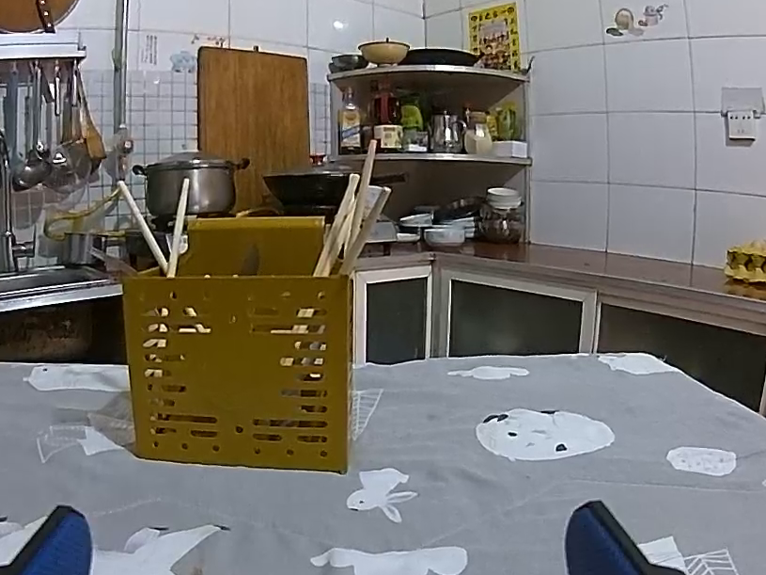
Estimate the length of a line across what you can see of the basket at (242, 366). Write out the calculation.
Real size ≈ 15.2 cm
Edge pixels: (130, 371), (351, 374)
Size in the image = √((351 − 130)² + (374 − 371)²) = 221 px
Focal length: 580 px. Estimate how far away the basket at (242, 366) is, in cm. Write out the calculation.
Distance = focal length × real size / size in the image = 580 × 15.2 / 221 = 39.9 cm
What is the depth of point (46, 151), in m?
1.48
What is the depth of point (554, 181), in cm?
195.2
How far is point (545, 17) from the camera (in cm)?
181.1
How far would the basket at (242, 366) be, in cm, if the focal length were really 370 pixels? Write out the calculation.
Distance = focal length × real size / size in the image = 370 × 15.2 / 221 = 25.4 cm
